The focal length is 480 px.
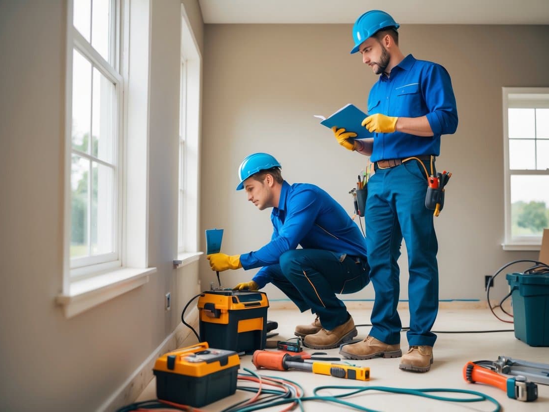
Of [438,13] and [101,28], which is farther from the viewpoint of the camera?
[438,13]

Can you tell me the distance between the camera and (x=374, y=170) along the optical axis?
2.48 meters

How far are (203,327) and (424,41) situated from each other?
363 cm

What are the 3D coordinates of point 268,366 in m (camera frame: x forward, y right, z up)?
(2.16, -0.03, -0.72)

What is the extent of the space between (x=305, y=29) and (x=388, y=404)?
374 cm

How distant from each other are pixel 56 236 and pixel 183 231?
9.07 ft

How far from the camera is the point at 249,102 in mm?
4594

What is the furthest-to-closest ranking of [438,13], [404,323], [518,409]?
[438,13]
[404,323]
[518,409]

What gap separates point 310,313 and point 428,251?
208 cm

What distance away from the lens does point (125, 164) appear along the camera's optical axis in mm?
2105

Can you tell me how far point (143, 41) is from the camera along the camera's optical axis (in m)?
2.16

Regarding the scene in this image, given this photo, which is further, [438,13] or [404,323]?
[438,13]

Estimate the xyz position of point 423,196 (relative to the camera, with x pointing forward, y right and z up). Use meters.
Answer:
(2.26, 0.69, 0.04)

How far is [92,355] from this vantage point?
1421 millimetres

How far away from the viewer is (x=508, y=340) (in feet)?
9.94

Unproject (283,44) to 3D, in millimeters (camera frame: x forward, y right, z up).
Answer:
(4623, 84, 1539)

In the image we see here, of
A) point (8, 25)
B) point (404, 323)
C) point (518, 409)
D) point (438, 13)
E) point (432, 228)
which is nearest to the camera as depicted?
point (8, 25)

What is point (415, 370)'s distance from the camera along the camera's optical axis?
2194 millimetres

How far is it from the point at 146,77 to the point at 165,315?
3.90 ft

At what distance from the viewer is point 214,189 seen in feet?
14.9

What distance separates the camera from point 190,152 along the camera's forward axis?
13.4 feet

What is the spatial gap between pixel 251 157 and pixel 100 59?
3.58ft

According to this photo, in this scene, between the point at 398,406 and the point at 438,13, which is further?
the point at 438,13
